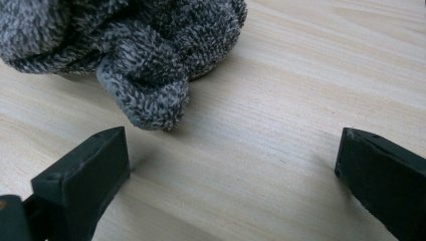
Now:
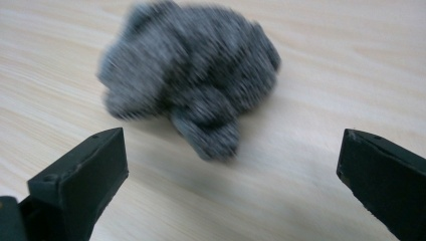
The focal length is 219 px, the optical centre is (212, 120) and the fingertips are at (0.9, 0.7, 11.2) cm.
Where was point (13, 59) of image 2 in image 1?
out of view
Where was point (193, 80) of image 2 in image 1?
[114, 10]
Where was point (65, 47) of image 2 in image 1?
out of view
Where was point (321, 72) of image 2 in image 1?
[295, 34]
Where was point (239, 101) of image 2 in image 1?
[189, 53]
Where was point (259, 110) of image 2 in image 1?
[219, 73]
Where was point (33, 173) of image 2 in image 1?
out of view
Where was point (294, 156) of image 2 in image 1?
[259, 127]
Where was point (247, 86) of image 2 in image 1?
[199, 32]
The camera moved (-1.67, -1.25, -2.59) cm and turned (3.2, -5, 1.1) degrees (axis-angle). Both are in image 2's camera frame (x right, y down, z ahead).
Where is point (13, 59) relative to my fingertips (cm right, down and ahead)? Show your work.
Same point in image 1: out of view, so can't triangulate
Estimated depth ~ 19.9 cm
Right of the camera = (x - centre x) * depth / focal length = (13 - 212) * 19.9 / 219 = -18.1 cm
Down from the camera = (y - centre y) * depth / focal length = (59 - 120) * 19.9 / 219 = -5.5 cm
From the fingertips = (right, down, depth) - fingertips = (-18.1, -5.5, 19.9) - (0.9, 0.7, 11.2) = (-19.0, -6.2, 8.7) cm
Would closing now pinch that exact spot? no
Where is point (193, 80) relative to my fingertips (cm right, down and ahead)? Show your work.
Same point in image 1: (114, 10)
Lens distortion: small
Corrected for the turn = (114, 10) rotated by (-3.2, 5, -1.1) degrees = (136, 30)
Parallax in x = 136 - 193 = -57 px
Pixels from centre = 136 - 212 = -76 px
Depth = (focal length * move right - pixels from centre * move ahead) / parallax = (219 * (-1.67) - (-76) * (-2.59)) / (-57) = (-365.73 - 196.84) / (-57) = -562.57 / (-57) = 9.9 cm
Right of the camera = (x - centre x) * depth / focal length = (193 - 212) * 9.9 / 219 = -0.9 cm
Down from the camera = (y - centre y) * depth / focal length = (80 - 120) * 9.9 / 219 = -1.8 cm
From the fingertips = (right, down, depth) - fingertips = (-0.9, -1.8, 9.9) - (0.9, 0.7, 11.2) = (-1.8, -2.5, -1.3) cm
Would closing now pinch that exact spot? no
